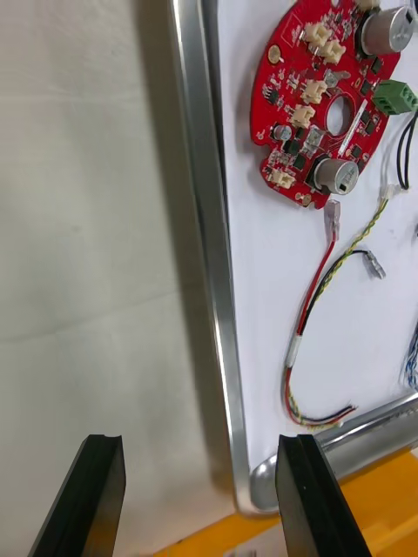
More than 0.07 m between the camera and the metal tray @ (205, 261)? Return JSON.
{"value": true}

More than 0.3 m between the camera and the red circuit board @ (326, 96)? Return JSON.
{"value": false}

More than 0.094 m between the camera and point (225, 114)? Return JSON.
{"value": true}

More than 0.4 m between the camera and point (383, 212)? Return JSON.
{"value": false}

More than 0.71 m between the camera and point (396, 422)? Return JSON.
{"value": false}

More than 0.08 m between the camera and point (331, 82)? Return JSON.
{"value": true}

